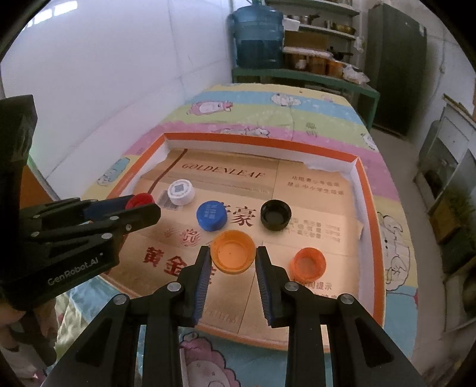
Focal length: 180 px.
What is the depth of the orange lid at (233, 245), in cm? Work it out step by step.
True size: about 3.0 cm
Opposite edges: (233, 230), (233, 274)
Size in the image = 274 - 230 = 44 px
Distance = focal length * true size / size in the image = 180 * 3.0 / 44 = 12.3 cm
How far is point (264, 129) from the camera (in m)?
0.315
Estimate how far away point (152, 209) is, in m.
0.143
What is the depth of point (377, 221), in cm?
13.9
